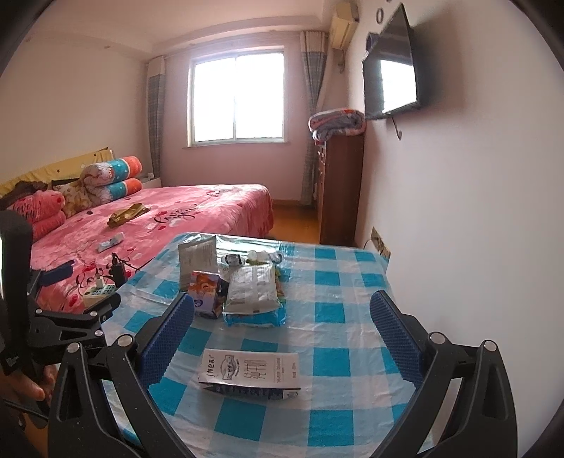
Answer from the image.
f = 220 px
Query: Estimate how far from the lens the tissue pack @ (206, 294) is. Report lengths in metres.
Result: 0.352
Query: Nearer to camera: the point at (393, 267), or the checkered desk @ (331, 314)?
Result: checkered desk @ (331, 314)
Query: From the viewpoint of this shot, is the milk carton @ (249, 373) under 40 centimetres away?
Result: yes
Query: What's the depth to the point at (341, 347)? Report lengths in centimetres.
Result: 30.8
